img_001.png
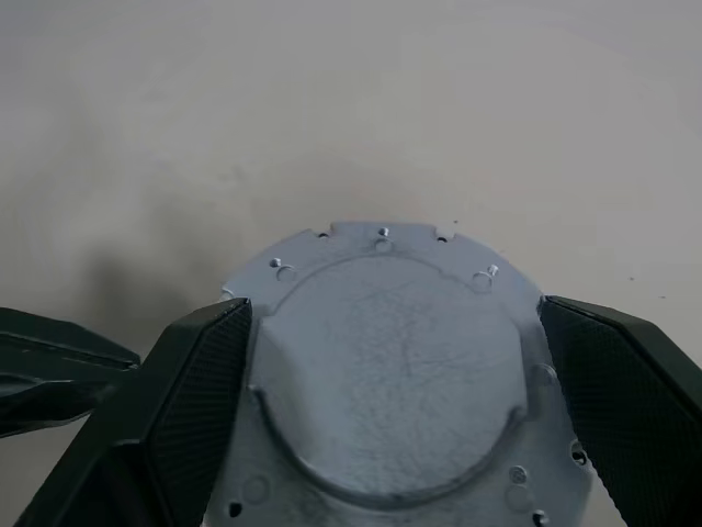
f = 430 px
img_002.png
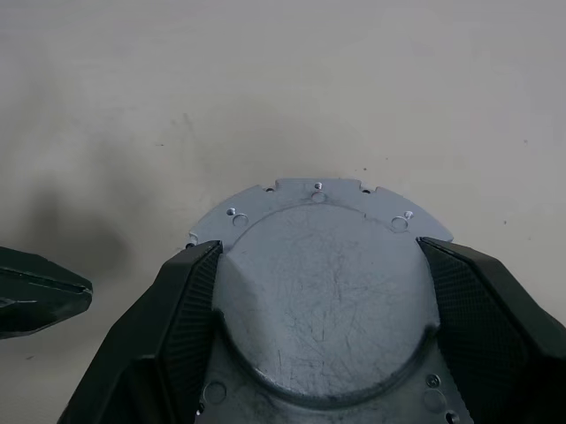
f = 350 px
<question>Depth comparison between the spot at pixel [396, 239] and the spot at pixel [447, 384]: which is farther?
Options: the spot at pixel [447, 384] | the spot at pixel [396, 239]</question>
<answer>the spot at pixel [396, 239]</answer>
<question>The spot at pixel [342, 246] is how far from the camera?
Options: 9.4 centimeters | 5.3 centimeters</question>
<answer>9.4 centimeters</answer>
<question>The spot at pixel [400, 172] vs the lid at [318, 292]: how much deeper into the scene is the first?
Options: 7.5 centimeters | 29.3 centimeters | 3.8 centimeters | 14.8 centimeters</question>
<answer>7.5 centimeters</answer>
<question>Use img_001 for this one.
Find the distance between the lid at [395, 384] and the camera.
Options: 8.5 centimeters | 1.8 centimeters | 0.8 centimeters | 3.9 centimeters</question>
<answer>8.5 centimeters</answer>
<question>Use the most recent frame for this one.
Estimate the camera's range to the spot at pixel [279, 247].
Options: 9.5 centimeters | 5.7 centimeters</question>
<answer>9.5 centimeters</answer>
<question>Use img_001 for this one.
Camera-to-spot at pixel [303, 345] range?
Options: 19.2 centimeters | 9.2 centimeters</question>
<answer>9.2 centimeters</answer>
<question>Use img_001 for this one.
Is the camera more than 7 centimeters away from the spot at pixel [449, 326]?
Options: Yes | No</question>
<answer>Yes</answer>
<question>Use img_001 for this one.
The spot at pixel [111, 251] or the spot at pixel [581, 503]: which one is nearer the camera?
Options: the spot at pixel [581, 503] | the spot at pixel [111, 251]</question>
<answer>the spot at pixel [581, 503]</answer>
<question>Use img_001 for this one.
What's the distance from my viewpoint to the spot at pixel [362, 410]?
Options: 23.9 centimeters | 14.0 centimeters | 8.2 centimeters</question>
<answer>8.2 centimeters</answer>
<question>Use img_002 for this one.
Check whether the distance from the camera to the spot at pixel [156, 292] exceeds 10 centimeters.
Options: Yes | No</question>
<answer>No</answer>
